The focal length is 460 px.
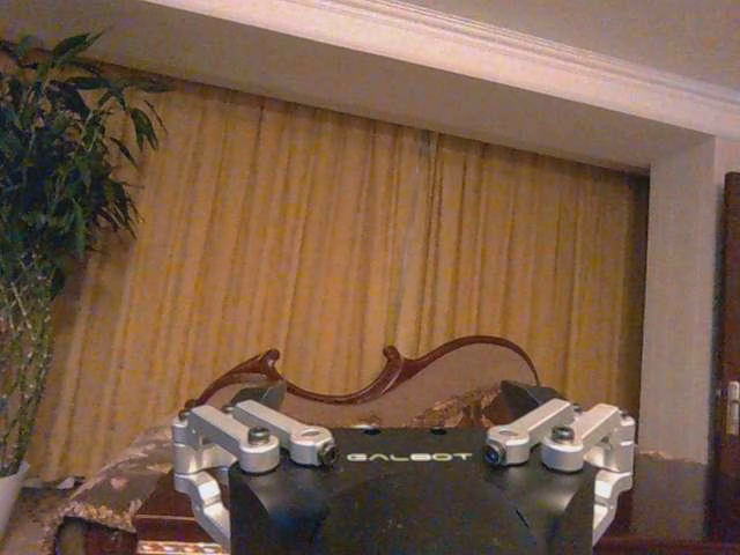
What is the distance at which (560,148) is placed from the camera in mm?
2827

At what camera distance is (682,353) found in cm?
237.5

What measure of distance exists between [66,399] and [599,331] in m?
3.216

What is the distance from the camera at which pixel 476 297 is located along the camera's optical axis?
2.896 meters

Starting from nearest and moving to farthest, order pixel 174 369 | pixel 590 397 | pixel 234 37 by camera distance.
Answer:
pixel 234 37
pixel 174 369
pixel 590 397

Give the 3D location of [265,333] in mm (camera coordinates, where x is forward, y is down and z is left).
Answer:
(2611, 287, 603)

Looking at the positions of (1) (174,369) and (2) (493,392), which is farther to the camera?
(1) (174,369)

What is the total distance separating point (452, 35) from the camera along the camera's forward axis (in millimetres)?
2102

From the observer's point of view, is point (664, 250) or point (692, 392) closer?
point (692, 392)

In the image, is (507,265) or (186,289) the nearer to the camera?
(186,289)

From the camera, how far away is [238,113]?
2.678 metres

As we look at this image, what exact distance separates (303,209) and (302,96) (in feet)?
2.109

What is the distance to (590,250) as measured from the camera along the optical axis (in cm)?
309.1

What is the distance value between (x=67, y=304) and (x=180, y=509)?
2.341m

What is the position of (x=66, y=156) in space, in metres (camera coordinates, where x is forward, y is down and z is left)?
(1.804, -0.507, 1.213)

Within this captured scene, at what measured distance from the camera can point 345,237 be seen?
274.1cm

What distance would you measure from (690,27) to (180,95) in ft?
8.379

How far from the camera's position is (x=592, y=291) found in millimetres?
3064

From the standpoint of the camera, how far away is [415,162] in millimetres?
2881

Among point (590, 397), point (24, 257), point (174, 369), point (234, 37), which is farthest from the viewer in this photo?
point (590, 397)

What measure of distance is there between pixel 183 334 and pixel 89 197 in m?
0.934

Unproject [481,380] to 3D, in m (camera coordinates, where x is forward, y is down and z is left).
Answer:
(2.183, 0.468, -0.532)

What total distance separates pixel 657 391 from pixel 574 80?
1.728 m
